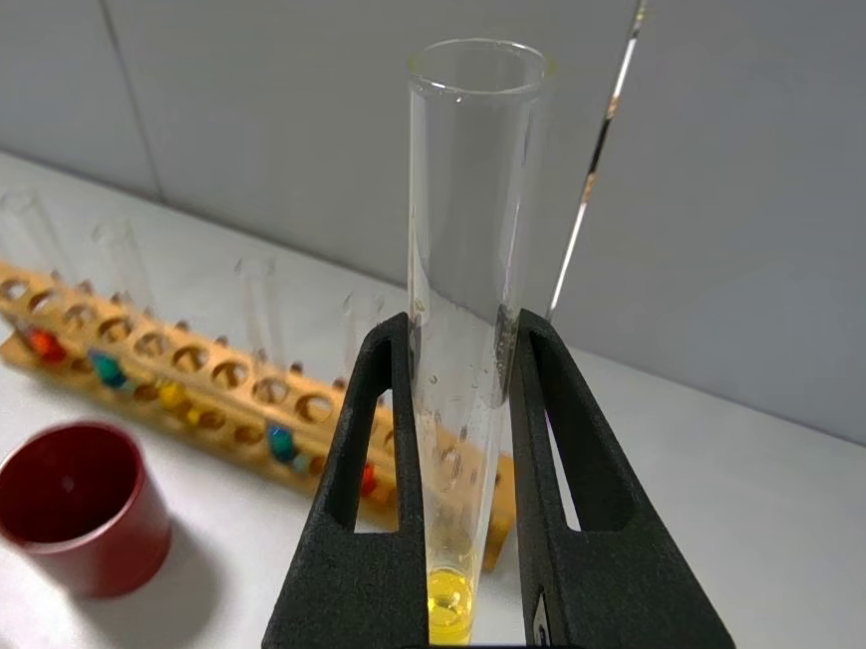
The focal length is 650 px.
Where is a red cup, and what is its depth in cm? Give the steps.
Position in the image: (75, 509)
Edges: (18, 449), (162, 562)
Size in the image = sqrt((162 - 18)**2 + (562 - 449)**2) = 183 px
Actual size ~ 10.7 cm
Depth = focal length * actual size / size in the image = 650 * 10.7 / 183 = 38.0 cm
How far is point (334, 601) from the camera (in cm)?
8.4
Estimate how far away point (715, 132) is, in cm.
38.0
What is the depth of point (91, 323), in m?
0.428
